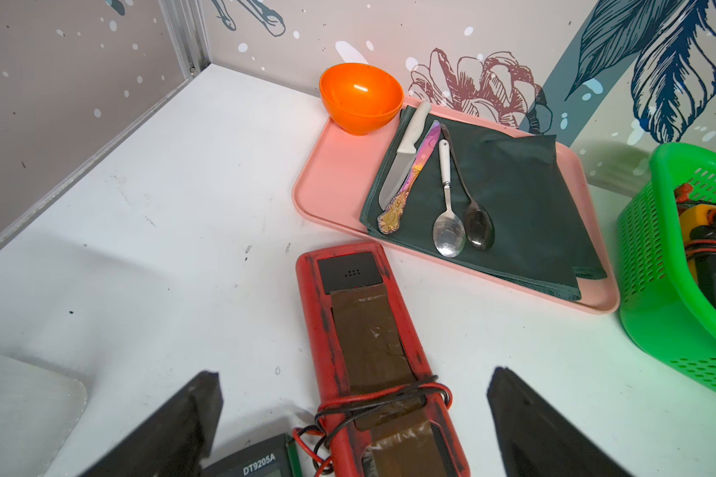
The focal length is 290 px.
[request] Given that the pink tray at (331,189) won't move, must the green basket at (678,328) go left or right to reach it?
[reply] Left
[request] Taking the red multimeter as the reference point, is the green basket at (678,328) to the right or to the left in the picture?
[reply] Right
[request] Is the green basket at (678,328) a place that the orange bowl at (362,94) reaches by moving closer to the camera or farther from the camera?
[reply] Closer
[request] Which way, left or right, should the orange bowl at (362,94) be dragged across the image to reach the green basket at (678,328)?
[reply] Right
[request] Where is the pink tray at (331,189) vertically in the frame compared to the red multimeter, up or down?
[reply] Up
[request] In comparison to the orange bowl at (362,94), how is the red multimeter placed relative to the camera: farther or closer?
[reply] Closer
